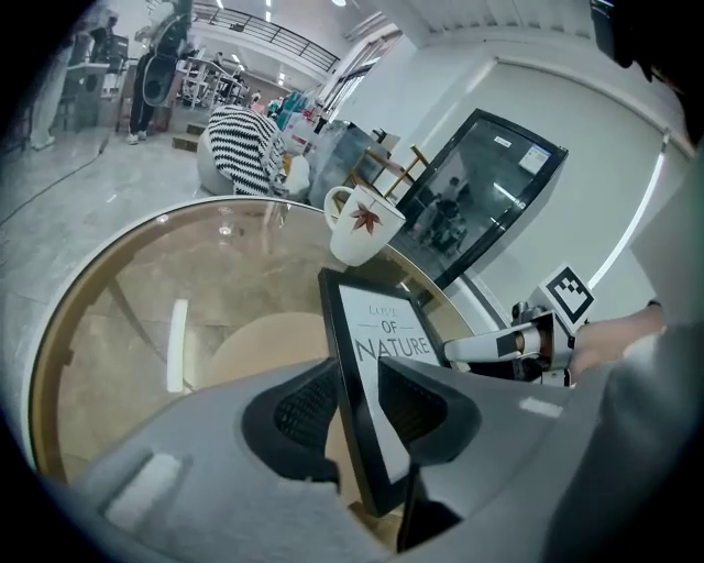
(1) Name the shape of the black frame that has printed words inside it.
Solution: Rectangular
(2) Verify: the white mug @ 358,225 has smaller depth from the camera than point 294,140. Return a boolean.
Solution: true
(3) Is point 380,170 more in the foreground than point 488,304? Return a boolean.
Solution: false
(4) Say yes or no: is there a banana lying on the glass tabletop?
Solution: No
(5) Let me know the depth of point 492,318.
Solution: The distance from the camera to point 492,318 is 88.0 centimeters.
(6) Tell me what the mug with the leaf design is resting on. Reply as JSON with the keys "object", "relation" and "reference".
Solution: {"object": "mug", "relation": "on", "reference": "glass table"}
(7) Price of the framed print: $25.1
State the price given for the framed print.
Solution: $25.1
